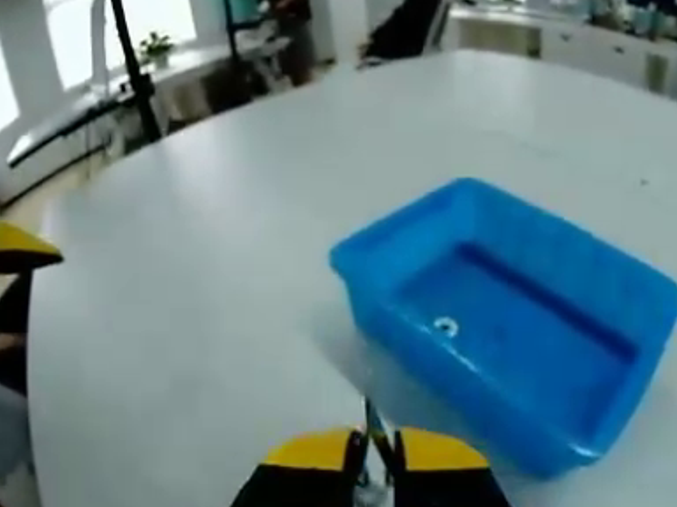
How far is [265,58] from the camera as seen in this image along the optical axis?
1.996m

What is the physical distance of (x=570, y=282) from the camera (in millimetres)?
204

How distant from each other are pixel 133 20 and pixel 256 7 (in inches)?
105.34

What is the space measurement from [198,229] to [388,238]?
213 mm

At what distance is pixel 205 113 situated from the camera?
2.640 m

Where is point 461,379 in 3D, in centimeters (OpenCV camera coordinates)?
(5.4, 5.7, 15.4)

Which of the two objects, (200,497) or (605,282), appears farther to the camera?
(605,282)

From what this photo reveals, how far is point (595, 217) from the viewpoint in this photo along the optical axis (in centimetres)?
27.8

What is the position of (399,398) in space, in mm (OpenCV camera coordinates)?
(31, 78, 188)

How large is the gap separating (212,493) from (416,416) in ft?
0.380

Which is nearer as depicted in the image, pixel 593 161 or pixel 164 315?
pixel 164 315

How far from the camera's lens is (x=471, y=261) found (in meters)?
0.256

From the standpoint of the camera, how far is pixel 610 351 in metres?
0.176

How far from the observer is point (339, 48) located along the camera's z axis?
148.03 inches

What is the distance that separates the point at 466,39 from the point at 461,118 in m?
3.003

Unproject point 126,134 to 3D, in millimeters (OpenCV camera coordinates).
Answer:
(-1204, -649, 1773)

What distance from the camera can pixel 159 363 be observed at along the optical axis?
8.97 inches

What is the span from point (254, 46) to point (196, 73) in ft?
1.175

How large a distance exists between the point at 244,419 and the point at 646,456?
0.728 feet

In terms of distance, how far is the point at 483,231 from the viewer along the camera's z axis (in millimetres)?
252

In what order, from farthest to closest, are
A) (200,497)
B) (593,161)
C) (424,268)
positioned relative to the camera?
(593,161) > (424,268) > (200,497)

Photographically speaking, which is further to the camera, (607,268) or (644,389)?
(607,268)

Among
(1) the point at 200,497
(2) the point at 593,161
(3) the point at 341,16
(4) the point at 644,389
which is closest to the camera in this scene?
(4) the point at 644,389
